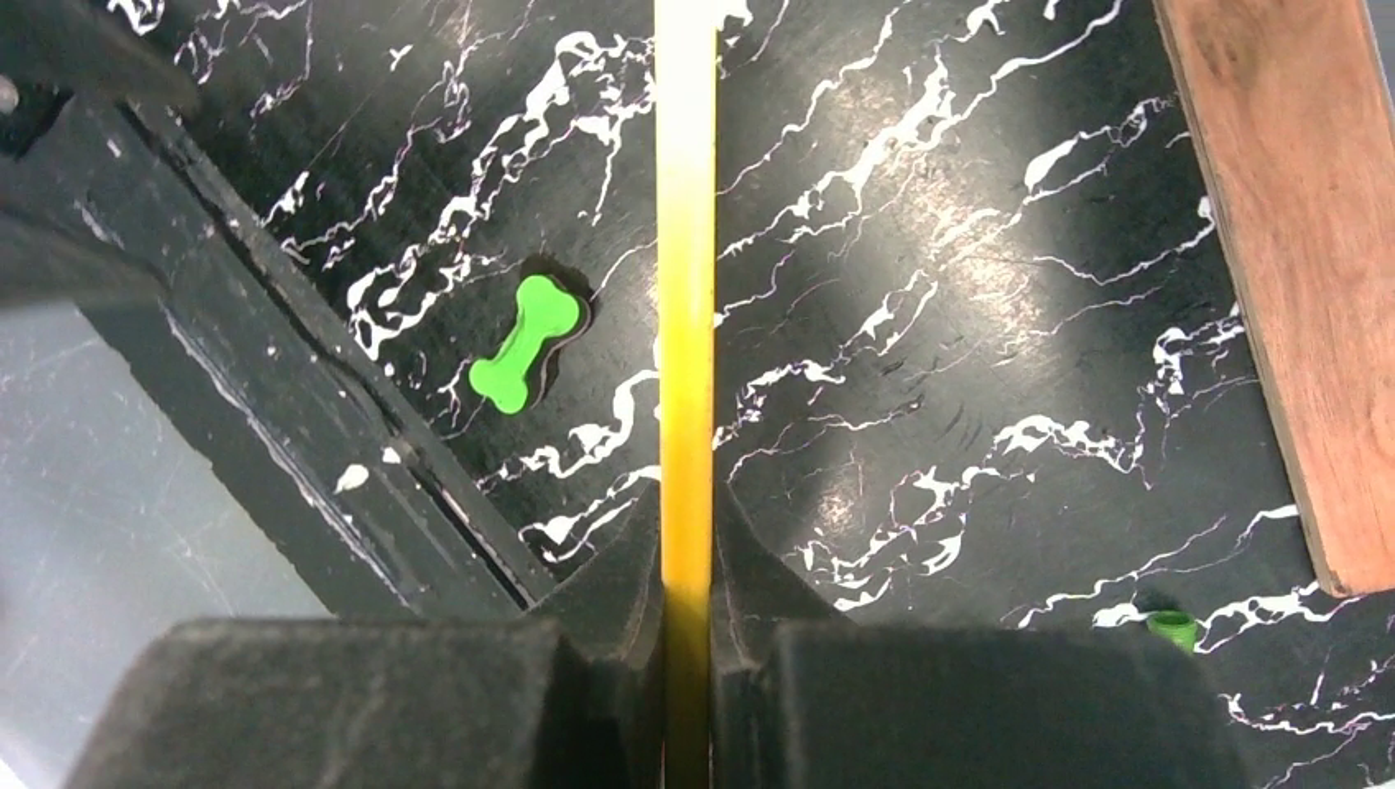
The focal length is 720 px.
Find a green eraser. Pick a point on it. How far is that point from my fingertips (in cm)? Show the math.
Where the fingertips would meet: pixel (660, 486), depth ≈ 14.9 cm
Green eraser: pixel (550, 319), depth ≈ 36.3 cm
Forward = object depth - fingertip depth = 36.3 - 14.9 = 21.4 cm
Right of the fingertips ≈ -6.7 cm
Down from the fingertips ≈ -5.9 cm
Straight-line distance = √(forward² + right² + down²) = √(21.4² + (-6.7)² + (-5.9)²) = 23.2 cm
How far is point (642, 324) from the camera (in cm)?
37.5
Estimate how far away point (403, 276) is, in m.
0.399
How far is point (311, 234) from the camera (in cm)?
40.5
